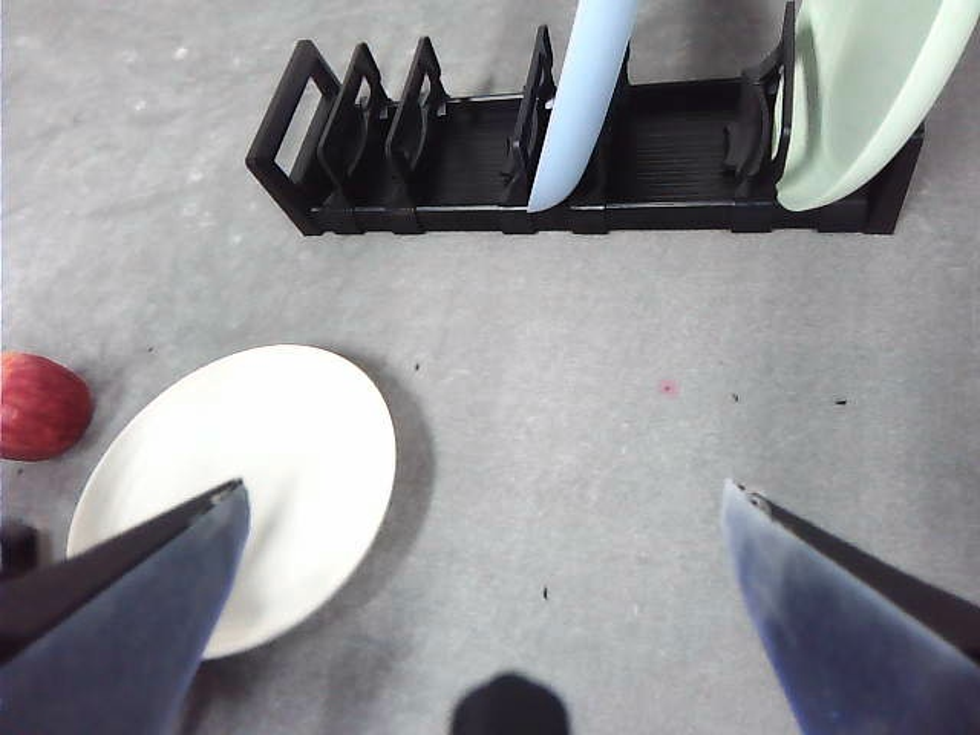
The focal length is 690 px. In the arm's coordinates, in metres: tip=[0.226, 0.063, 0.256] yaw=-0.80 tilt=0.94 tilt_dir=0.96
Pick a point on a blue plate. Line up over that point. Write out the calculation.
Blue plate: at (584, 92)
Going straight down, the gripper lands at: (621, 669)
Error right in the image ≈ 0.016 m (measured in the arm's xy plane; from this camera angle, the point appears left of the landing spot)
Error up in the image ≈ 0.232 m
Image right, in the arm's axes = (cos(yaw), sin(yaw)) = (cos(-0.80), sin(-0.80)) = (0.697, -0.717)
Image up, in the arm's axes = (-sin(yaw), cos(yaw)) = (0.717, 0.697)
Move = error right * image right + error up * image up = 0.016 * (0.697, -0.717) + 0.232 * (0.717, 0.697) = (0.177, 0.150) m
New position = tip + move = (0.226, 0.063) + (0.177, 0.150) = (0.403, 0.213) m
Distance to move = sqrt(0.177^2 + 0.150^2) = 0.232 m
Already lined up (within 0.02 m)? 0.232 >= 0.02, so no
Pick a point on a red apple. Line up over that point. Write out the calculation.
Red apple: at (39, 406)
Going straight down, the gripper lands at: (621, 669)
Error right in the image ≈ -0.355 m
Error up in the image ≈ 0.160 m
Image right, in the arm's axes = (cos(yaw), sin(yaw)) = (cos(-0.80), sin(-0.80)) = (0.697, -0.717)
Image up, in the arm's axes = (-sin(yaw), cos(yaw)) = (0.717, 0.697)
Move = error right * image right + error up * image up = -0.355 * (0.697, -0.717) + 0.160 * (0.717, 0.697) = (-0.133, 0.366) m
New position = tip + move = (0.226, 0.063) + (-0.133, 0.366) = (0.093, 0.429) m
Distance to move = sqrt((-0.133)^2 + 0.366^2) = 0.389 m
Already lined up (within 0.02 m)? 0.389 >= 0.02, so no
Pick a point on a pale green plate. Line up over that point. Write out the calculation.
Pale green plate: at (856, 92)
Going straight down, the gripper lands at: (621, 669)
Error right in the image ≈ 0.159 m
Error up in the image ≈ 0.278 m
Image right, in the arm's axes = (cos(yaw), sin(yaw)) = (cos(-0.80), sin(-0.80)) = (0.697, -0.717)
Image up, in the arm's axes = (-sin(yaw), cos(yaw)) = (0.717, 0.697)
Move = error right * image right + error up * image up = 0.159 * (0.697, -0.717) + 0.278 * (0.717, 0.697) = (0.310, 0.080) m
New position = tip + move = (0.226, 0.063) + (0.310, 0.080) = (0.536, 0.143) m
Distance to move = sqrt(0.310^2 + 0.080^2) = 0.320 m
Already lined up (within 0.02 m)? 0.320 >= 0.02, so no
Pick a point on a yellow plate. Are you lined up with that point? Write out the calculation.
Yellow plate: at (261, 460)
Going straight down, the gripper lands at: (621, 669)
Error right in the image ≈ -0.215 m
Error up in the image ≈ 0.126 m
Image right, in the arm's axes = (cos(yaw), sin(yaw)) = (cos(-0.80), sin(-0.80)) = (0.697, -0.717)
Image up, in the arm's axes = (-sin(yaw), cos(yaw)) = (0.717, 0.697)
Move = error right * image right + error up * image up = -0.215 * (0.697, -0.717) + 0.126 * (0.717, 0.697) = (-0.060, 0.242) m
New position = tip + move = (0.226, 0.063) + (-0.060, 0.242) = (0.166, 0.305) m
Distance to move = sqrt((-0.060)^2 + 0.242^2) = 0.249 m
Lined up (within 0.02 m)? 0.249 >= 0.02, so no
